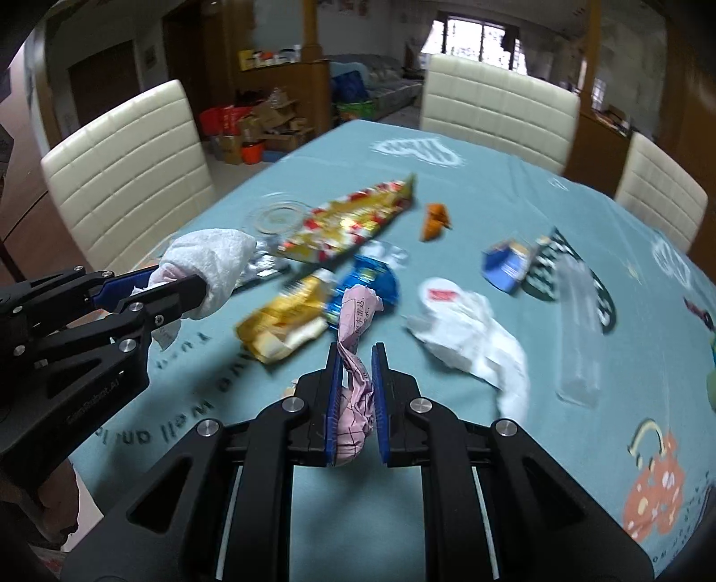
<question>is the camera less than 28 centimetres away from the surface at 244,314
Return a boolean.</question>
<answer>true</answer>
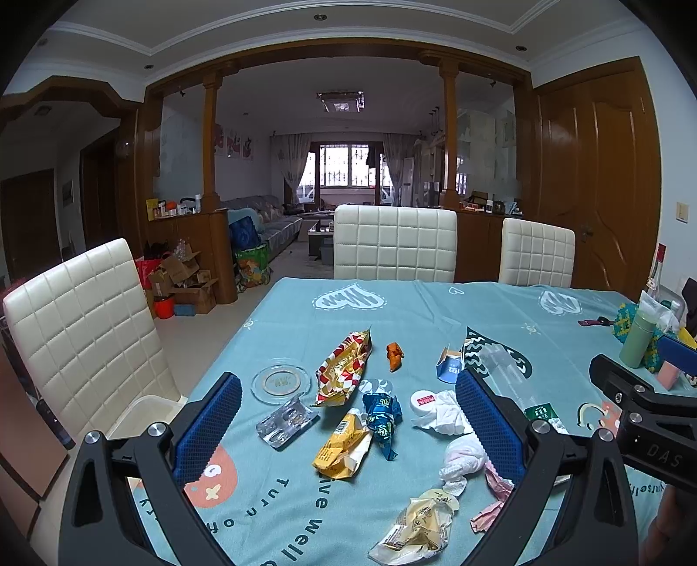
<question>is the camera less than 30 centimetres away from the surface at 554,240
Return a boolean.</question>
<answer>false</answer>
